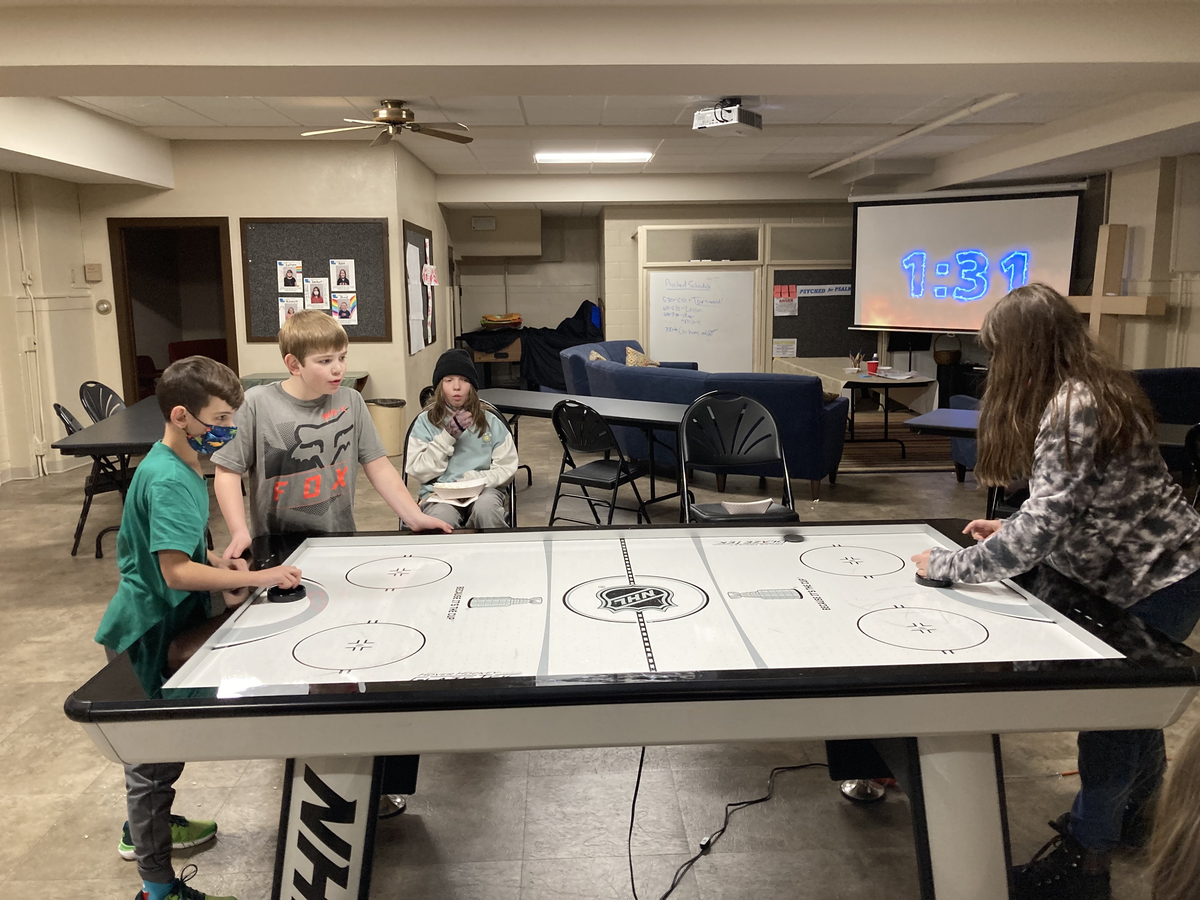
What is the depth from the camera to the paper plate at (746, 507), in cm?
340.2
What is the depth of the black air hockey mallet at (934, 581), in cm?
197.2
